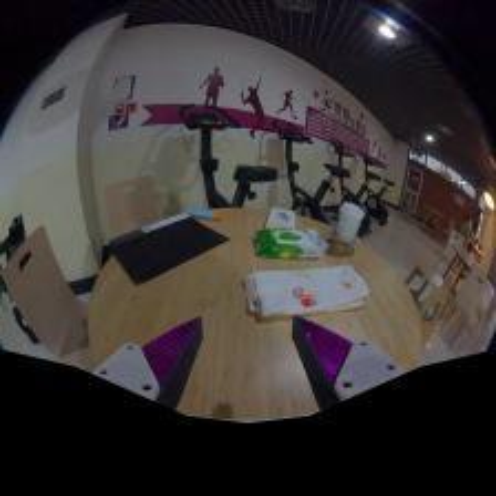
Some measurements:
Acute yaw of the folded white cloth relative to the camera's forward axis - 76 deg
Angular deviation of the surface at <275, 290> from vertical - 84 deg
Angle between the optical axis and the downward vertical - 60 deg
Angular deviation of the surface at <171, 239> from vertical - 86 deg
